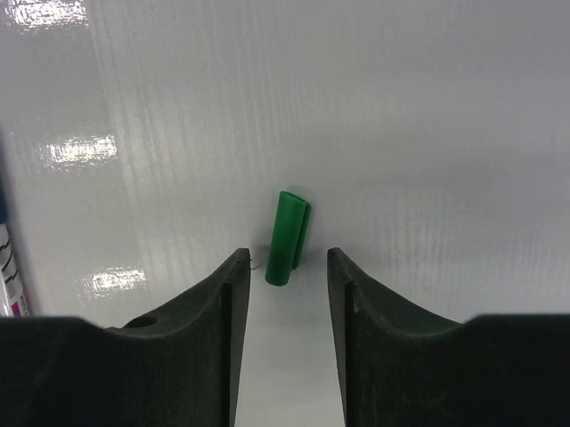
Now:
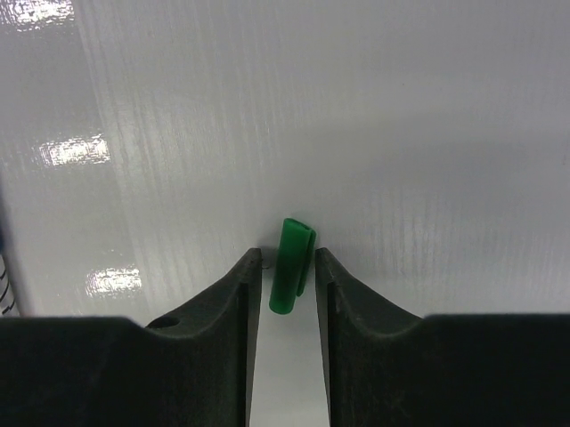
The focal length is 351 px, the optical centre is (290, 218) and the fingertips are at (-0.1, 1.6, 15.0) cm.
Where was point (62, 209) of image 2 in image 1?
[69, 205]
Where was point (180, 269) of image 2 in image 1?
[183, 262]
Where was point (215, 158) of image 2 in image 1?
[218, 155]
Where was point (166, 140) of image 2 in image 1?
[172, 137]
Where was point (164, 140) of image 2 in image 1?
[169, 137]
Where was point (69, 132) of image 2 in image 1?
[77, 129]
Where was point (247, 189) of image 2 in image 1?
[248, 184]
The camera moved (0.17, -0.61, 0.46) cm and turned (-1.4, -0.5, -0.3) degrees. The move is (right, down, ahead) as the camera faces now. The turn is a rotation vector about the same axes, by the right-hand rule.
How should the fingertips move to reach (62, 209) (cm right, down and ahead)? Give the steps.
Match in image 1: (69, 205)
Lens distortion: small
Without the rotation = (69, 205) rotated by (1.4, 0.5, 0.3) degrees = (73, 195)
Parallax in y = 195 − 209 = -14 px
Pixels from centre = 195 − 218 = -23 px
Depth = (focal length × move down − pixels from centre × move ahead) / parallax = (351 × (-0.61) − (-23) × 0.46) / (-14) = (-214.11 − (-10.58)) / (-14) = -203.53 / (-14) = 14.5 cm
Right of the camera ≈ -9.6 cm
Down from the camera ≈ -0.4 cm
Offset = (right, down, depth) − fingertips = (-9.6, -0.4, 14.5) − (-0.1, 1.6, 15.0) = (-9.5, -2.0, -0.5) cm
Between the fingers? no
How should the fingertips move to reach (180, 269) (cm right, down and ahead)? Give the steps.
Match in image 1: (183, 262)
Lens distortion: small
Without the rotation = (183, 262) rotated by (1.4, 0.5, 0.3) degrees = (186, 253)
Parallax in y = 253 − 269 = -16 px
Pixels from centre = 253 − 218 = 35 px
Depth = (focal length × move down − pixels from centre × move ahead) / parallax = (351 × (-0.61) − 35 × 0.46) / (-16) = (-214.11 − 16.1) / (-16) = -230.21 / (-16) = 14.4 cm
Right of the camera = (x − centre x) × depth / focal length = (180 − 290) × 14.4 / 351 = -4.5 cm
Down from the camera = (y − centre y) × depth / focal length = (269 − 218) × 14.4 / 351 = 2.1 cm
Offset = (right, down, depth) − fingertips = (-4.5, 2.1, 14.4) − (-0.1, 1.6, 15.0) = (-4.4, 0.5, -0.6) cm
Between the fingers? maybe
